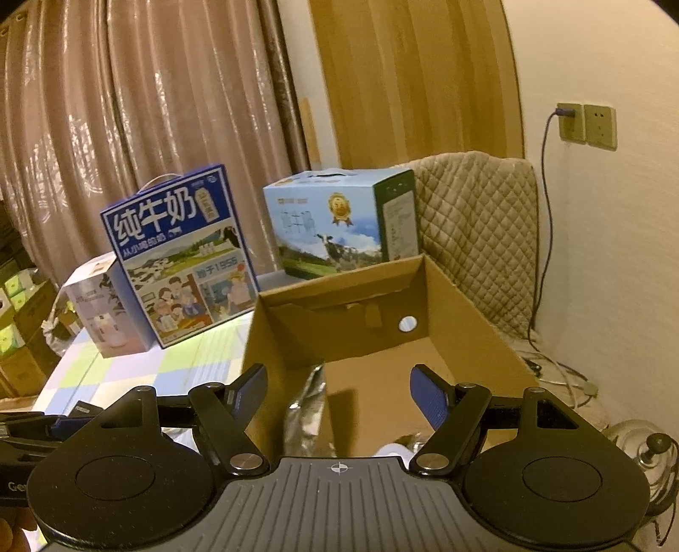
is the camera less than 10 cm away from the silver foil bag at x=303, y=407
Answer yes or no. no
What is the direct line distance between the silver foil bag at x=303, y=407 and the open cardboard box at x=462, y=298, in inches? I get 7.1 in.
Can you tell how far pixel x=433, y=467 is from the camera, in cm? About 5.5 cm from the camera.
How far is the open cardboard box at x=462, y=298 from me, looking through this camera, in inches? Maybe 11.4 in.
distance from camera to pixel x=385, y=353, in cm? Close to 43.1 cm.
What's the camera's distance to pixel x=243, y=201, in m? About 1.410 m from the camera.
